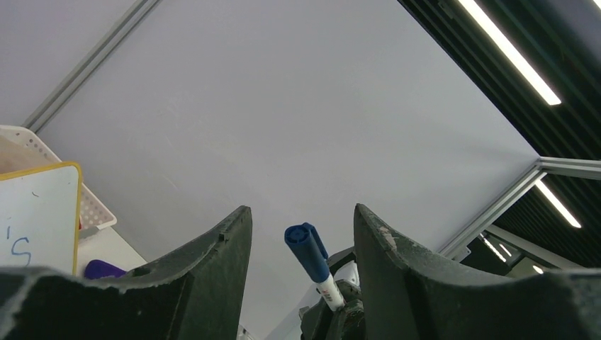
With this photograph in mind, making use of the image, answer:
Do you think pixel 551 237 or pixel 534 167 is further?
pixel 551 237

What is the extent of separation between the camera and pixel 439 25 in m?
2.548

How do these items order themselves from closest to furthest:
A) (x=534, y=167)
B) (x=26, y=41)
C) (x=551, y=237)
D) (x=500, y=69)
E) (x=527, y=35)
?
(x=26, y=41)
(x=534, y=167)
(x=527, y=35)
(x=500, y=69)
(x=551, y=237)

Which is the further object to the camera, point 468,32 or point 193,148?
point 468,32

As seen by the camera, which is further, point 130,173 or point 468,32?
point 468,32

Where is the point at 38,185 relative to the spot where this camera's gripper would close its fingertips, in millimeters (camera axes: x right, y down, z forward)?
(-323, -1, 220)

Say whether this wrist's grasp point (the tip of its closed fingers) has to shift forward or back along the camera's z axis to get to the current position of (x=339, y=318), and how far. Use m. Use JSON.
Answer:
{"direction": "forward", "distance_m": 0.034}

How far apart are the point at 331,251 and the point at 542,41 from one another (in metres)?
2.089

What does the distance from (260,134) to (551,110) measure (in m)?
2.458

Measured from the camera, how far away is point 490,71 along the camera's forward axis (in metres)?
2.495

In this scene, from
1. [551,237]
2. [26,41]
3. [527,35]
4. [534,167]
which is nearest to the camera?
[26,41]

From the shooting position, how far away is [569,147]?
7.761 ft

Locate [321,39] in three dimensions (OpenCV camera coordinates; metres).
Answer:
(0.041, -0.336, 0.778)

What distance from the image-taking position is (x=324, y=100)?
0.793m

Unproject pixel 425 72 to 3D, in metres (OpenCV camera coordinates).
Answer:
(0.307, -0.252, 0.780)

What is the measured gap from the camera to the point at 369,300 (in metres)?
0.102

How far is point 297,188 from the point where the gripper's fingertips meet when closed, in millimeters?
670

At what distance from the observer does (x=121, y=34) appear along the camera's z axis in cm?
77.3

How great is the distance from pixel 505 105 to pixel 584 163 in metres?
2.305

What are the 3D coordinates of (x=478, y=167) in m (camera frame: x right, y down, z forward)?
(0.456, -0.009, 0.801)

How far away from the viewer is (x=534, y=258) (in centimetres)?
388.6

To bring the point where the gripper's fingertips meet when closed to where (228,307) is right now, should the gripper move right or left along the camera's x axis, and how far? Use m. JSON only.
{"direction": "left", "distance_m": 0.022}

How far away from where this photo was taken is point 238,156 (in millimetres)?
814

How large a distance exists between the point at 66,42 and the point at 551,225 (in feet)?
14.643

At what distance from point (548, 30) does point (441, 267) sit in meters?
2.460

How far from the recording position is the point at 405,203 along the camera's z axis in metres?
0.815

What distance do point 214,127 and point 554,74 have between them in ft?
7.653
